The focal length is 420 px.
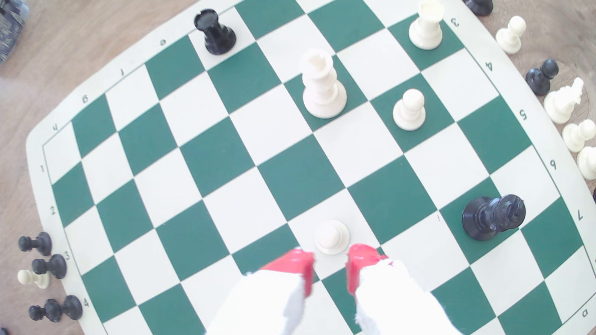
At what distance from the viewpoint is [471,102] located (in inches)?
8.82

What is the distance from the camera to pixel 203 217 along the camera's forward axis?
0.23 meters

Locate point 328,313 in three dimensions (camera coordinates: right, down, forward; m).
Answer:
(0.016, 0.078, 0.213)

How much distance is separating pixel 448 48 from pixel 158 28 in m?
0.20

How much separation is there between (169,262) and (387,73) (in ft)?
0.56

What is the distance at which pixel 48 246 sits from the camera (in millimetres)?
249

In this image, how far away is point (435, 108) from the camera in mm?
227

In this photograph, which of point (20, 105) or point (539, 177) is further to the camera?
point (20, 105)

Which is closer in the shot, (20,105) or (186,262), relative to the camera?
(186,262)

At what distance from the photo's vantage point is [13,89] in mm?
292

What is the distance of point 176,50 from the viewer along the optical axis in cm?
26.3

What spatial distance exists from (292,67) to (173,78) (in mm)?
79

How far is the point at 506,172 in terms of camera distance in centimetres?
21.2

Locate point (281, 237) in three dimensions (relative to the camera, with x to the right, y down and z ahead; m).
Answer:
(-0.009, 0.038, 0.226)

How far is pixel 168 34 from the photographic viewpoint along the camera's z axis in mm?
267

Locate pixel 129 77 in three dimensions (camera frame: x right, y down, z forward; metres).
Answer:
(-0.119, -0.064, 0.265)

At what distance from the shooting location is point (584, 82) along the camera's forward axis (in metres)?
0.21

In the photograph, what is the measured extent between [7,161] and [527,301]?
0.40m

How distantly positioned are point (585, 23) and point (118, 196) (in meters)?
0.36

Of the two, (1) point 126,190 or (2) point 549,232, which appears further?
(1) point 126,190

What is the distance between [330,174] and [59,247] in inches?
7.85
